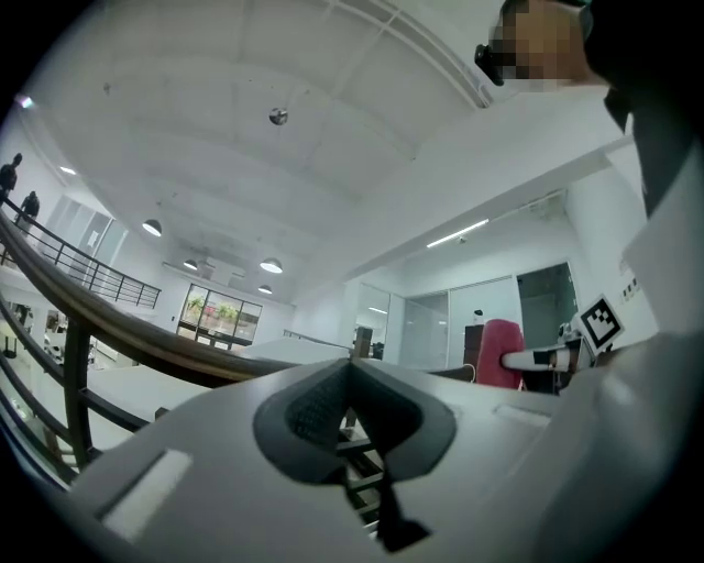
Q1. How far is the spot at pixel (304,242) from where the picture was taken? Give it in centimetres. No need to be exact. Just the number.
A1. 417

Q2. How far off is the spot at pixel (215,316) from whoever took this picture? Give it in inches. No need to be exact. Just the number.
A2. 208

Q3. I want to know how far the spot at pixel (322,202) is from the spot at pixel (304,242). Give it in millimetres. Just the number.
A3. 1420

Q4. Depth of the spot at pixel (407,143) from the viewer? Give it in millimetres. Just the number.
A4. 1749

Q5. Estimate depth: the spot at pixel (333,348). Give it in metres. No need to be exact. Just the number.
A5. 1.75

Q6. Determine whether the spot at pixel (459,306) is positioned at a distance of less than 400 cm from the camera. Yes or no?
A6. yes

